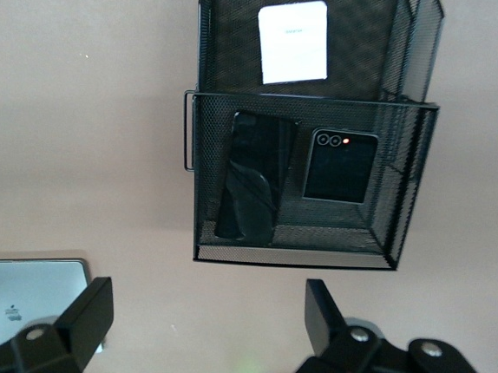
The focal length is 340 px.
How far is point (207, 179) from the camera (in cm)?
39.6
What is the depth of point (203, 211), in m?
0.42
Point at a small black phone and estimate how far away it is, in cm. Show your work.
Pixel: (341, 158)
Edges: (335, 200), (345, 131)
Span in pixels = √((345 - 335)² + (200 - 131)²) = 70 px
True span ≈ 8.1 cm
Distance = focal length · true span / span in pixels = 340 · 8.1 / 70 = 39.3 cm
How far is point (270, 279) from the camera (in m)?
0.59
